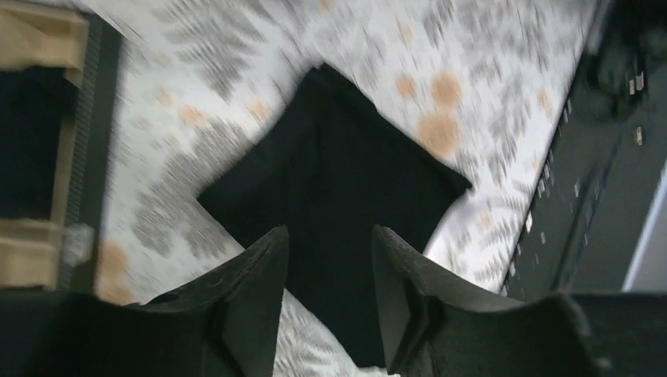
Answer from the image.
Q1. Which object, the point at (536,210) or the point at (248,330), has more distance to the camera?
A1. the point at (536,210)

Q2. Less than 0.095 meters from the camera: is that where the point at (33,73) is? Write 1 for yes and 0 for no.
A2. 0

Q3. If I'm looking through this camera, how far away is the point at (25,54)? A rough figure will do.
A3. 0.25 meters

Q4. what is distance of the point at (142,301) to the camera
A rough figure will do.
A4. 0.29 meters

